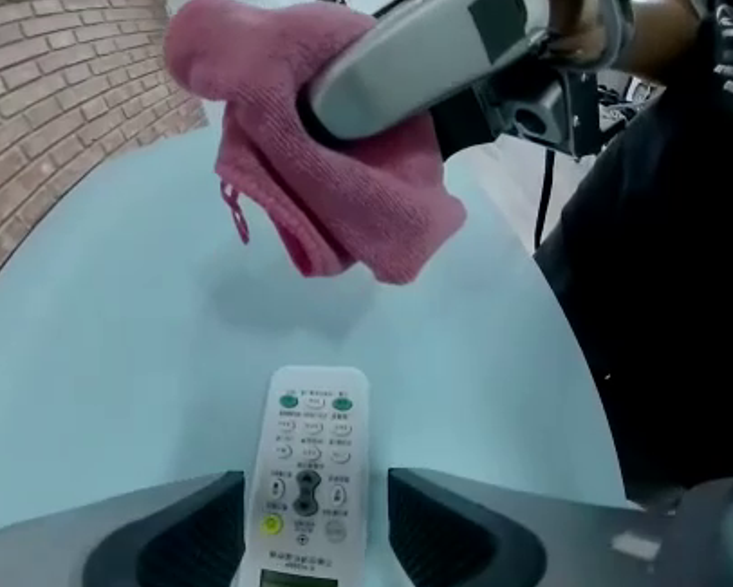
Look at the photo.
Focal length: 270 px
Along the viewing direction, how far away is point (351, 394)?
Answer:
4.7 inches
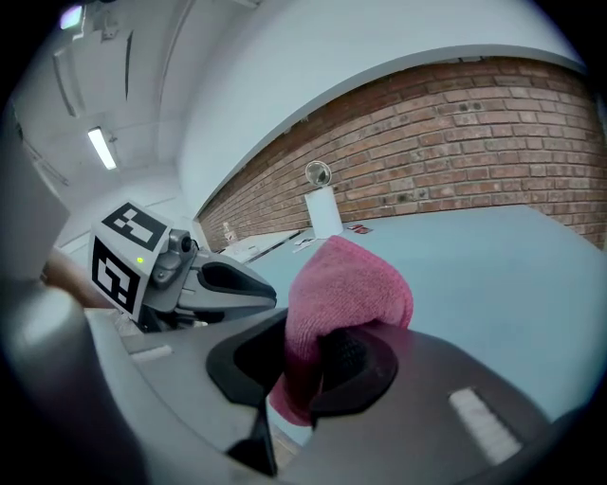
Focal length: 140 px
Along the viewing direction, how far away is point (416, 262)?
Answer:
10.9 inches
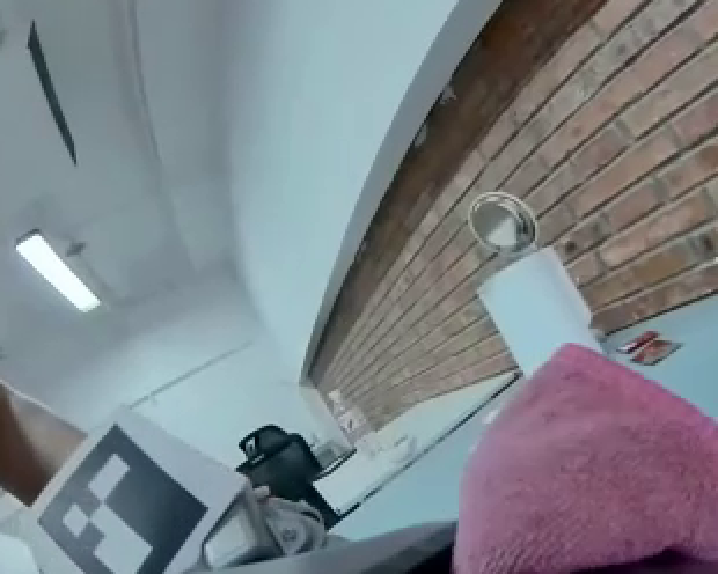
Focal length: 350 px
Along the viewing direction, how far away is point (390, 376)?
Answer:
72.8 inches
